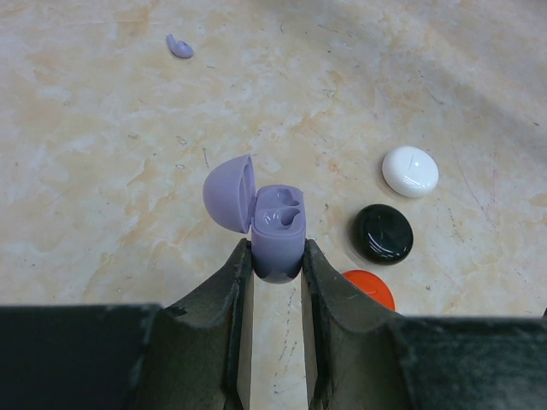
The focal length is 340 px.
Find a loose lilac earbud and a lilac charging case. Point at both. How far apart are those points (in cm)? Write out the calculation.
Loose lilac earbud: pixel (179, 47), depth ≈ 31.1 cm
Lilac charging case: pixel (278, 226), depth ≈ 11.9 cm
Difference in the image plane ≈ 18.1 cm
Depth difference = 31.1 - 11.9 = 19.2 cm
Distance = √(difference in the image plane² + depth difference²) = √(18.1² + 19.2²) = 26.4 cm
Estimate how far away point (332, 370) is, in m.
0.063
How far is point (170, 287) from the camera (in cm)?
22.4
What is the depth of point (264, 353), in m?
0.217
